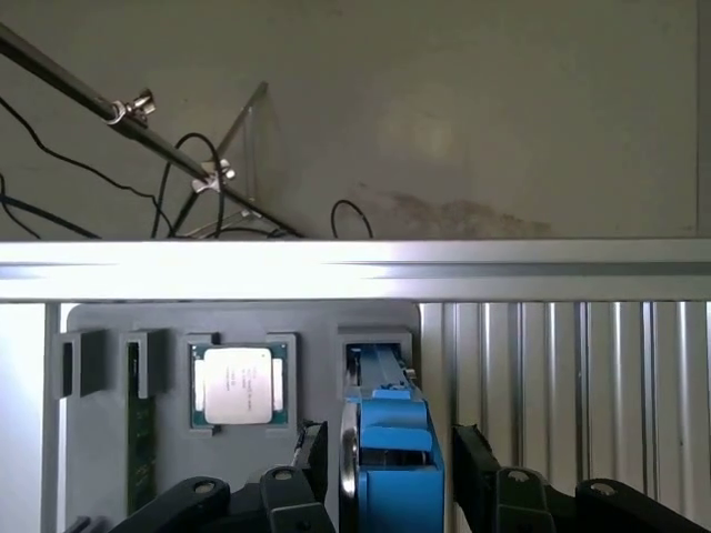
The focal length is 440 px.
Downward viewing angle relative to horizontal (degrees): 88 degrees
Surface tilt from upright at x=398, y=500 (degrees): 89 degrees
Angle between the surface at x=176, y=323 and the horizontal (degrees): 10 degrees
